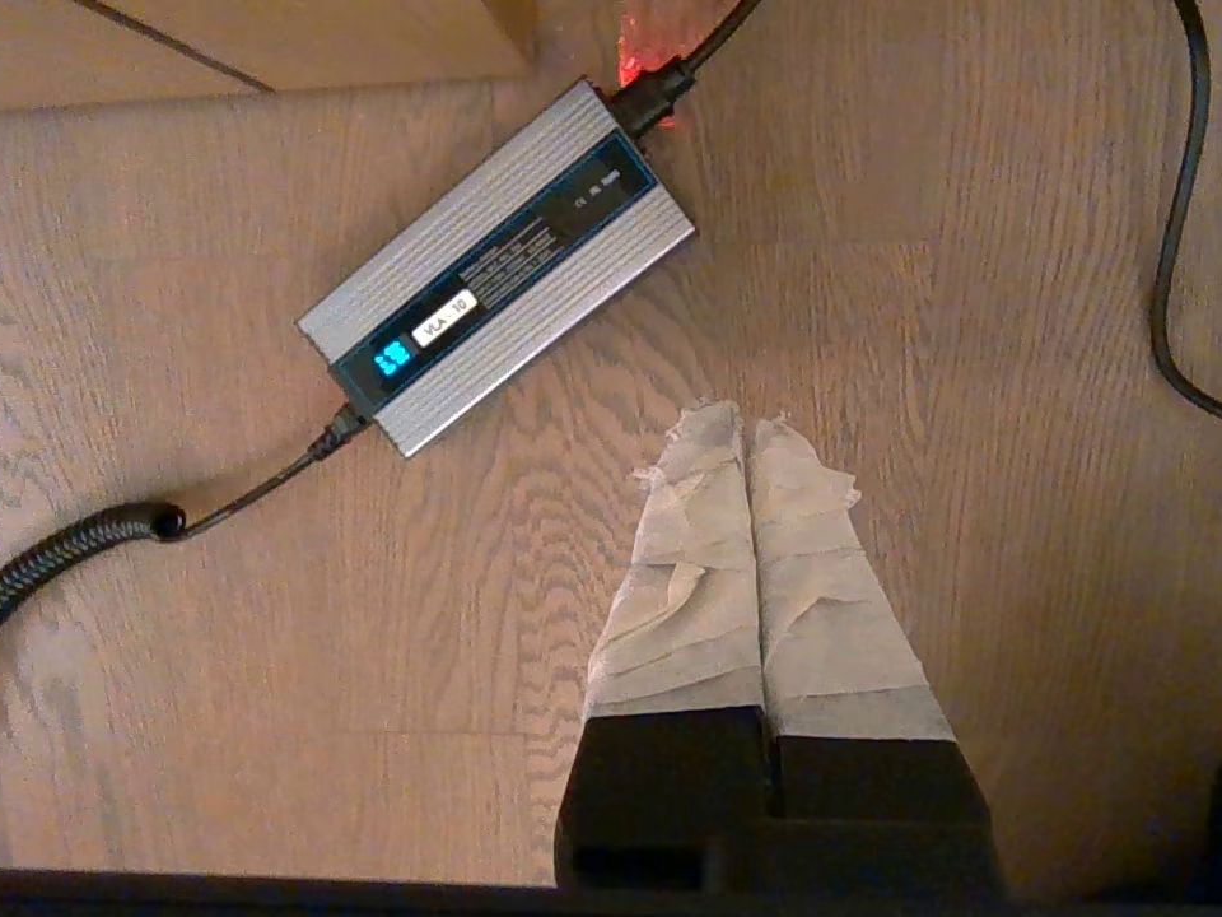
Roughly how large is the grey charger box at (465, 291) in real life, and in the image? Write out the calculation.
Real span ~ 20.8 cm
Edge pixels: (344, 388), (640, 154)
Apparent span = sqrt((640 - 344)**2 + (388 - 154)**2) = 377 px
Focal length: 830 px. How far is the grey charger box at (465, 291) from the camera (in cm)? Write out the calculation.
Distance = focal length * real span / apparent span = 830 * 20.8 / 377 = 45.8 cm
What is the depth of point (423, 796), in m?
0.56
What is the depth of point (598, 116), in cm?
43.8
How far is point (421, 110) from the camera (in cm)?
48.1
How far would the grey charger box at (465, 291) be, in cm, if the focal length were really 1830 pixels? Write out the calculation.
Distance = focal length * real span / apparent span = 1830 * 20.8 / 377 = 101.0 cm
